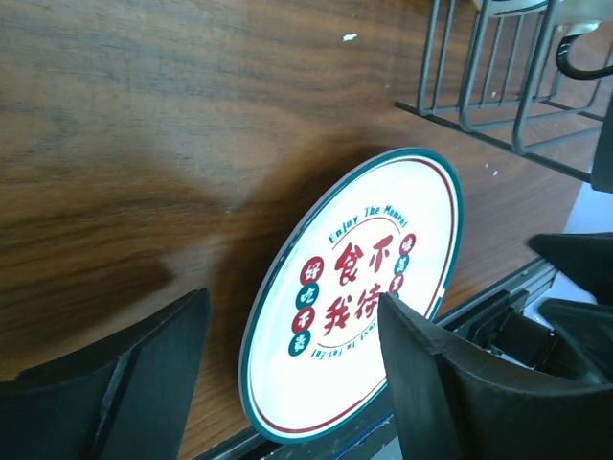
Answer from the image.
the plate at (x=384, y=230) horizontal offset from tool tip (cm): right: 5.6
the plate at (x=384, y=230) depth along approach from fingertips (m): 0.084
